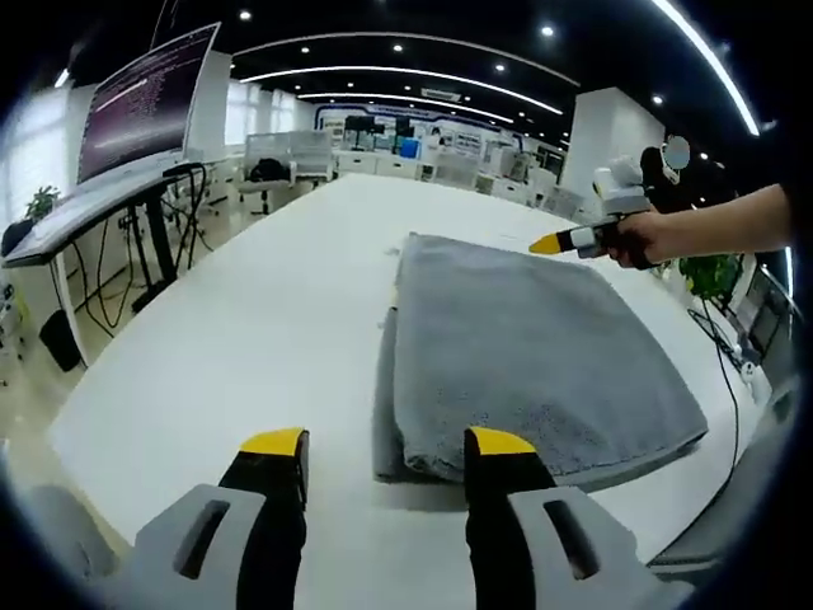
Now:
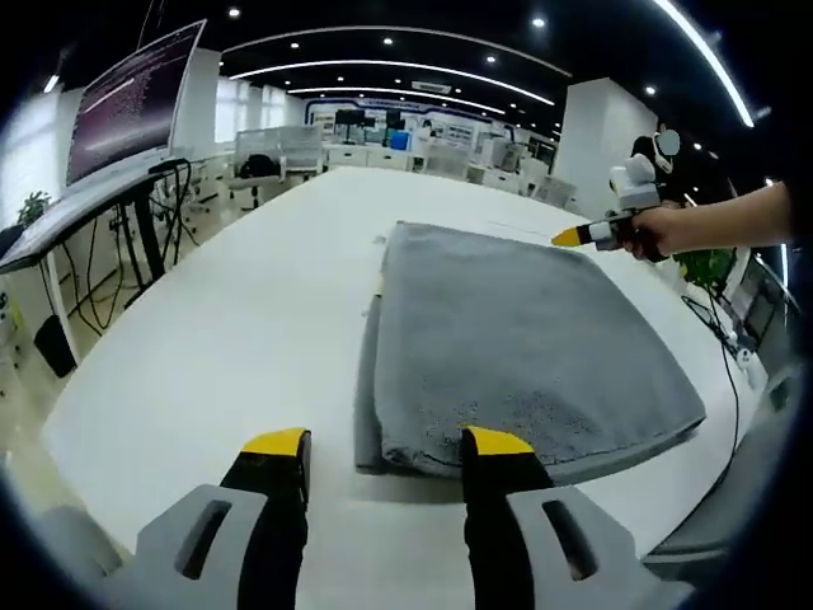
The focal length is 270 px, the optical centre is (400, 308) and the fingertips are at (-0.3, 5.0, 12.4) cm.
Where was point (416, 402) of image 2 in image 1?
[432, 413]
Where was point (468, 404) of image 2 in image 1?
[479, 416]
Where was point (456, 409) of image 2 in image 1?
[469, 421]
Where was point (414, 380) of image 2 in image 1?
[430, 392]
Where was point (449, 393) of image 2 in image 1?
[462, 405]
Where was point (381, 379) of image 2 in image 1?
[400, 390]
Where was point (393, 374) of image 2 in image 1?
[410, 385]
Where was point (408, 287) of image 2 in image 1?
[421, 300]
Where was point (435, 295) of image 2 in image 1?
[447, 308]
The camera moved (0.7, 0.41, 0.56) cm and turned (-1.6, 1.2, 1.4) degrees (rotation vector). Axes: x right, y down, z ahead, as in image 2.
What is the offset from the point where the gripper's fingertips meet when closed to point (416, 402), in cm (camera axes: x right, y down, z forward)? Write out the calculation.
In image 1: (432, 413)
Lens distortion: too large to triangulate
Estimated depth: about 13.9 cm
Right of the camera: about 0.8 cm
Down from the camera: about 5.1 cm
From the fingertips = (right, down, depth) - fingertips = (0.8, 5.1, 13.9) - (-0.3, 5.0, 12.4) = (1.1, 0.1, 1.5) cm
Would closing now pinch that exact spot? maybe
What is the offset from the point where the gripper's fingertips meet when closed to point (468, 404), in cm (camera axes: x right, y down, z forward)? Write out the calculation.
In image 1: (479, 416)
Lens distortion: small
Without the rotation = (479, 416) rotated by (1.6, -1.2, -1.4) degrees = (475, 405)
Shift in x = 475 - 468 = 7 px, too small to triangulate
Estimated depth: about 14.5 cm
Right of the camera: about 3.9 cm
Down from the camera: about 5.6 cm
From the fingertips = (right, down, depth) - fingertips = (3.9, 5.6, 14.5) - (-0.3, 5.0, 12.4) = (4.2, 0.6, 2.1) cm
Would closing now pinch that exact spot? no
